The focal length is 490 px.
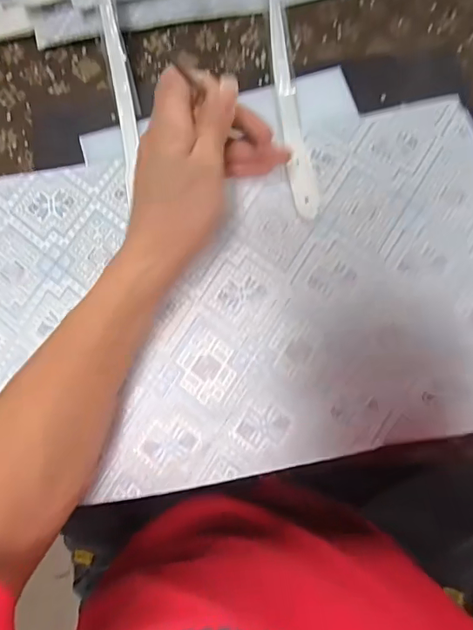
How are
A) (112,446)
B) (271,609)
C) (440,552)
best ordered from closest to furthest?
1. (271,609)
2. (112,446)
3. (440,552)

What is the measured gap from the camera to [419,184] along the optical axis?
40.3cm

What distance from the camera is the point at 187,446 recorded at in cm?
37.0

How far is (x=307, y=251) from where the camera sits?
0.395 metres

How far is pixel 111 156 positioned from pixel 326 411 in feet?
0.898

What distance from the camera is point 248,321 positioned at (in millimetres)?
385

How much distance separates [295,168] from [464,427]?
244 mm

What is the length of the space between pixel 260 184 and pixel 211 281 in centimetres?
9.3

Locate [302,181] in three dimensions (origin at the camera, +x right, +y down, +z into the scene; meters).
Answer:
(0.054, -0.111, 0.404)

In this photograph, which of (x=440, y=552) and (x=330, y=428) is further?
(x=440, y=552)

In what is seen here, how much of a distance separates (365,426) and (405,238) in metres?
0.152

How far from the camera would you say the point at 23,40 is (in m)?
0.444

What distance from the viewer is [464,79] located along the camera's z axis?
45.1cm

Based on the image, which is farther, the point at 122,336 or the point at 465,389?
the point at 465,389

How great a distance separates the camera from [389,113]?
41.4 cm

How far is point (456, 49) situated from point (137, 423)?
0.442m

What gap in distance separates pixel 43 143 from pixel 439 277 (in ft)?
1.187

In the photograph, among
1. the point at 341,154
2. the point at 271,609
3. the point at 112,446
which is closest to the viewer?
the point at 271,609

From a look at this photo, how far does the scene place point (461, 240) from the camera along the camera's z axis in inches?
15.72

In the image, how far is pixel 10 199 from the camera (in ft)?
1.282

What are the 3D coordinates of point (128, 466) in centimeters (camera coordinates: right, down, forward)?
(-8.2, 11.3, 36.8)

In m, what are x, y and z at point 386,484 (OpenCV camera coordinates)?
(0.152, 0.173, 0.524)

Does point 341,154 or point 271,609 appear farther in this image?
point 341,154
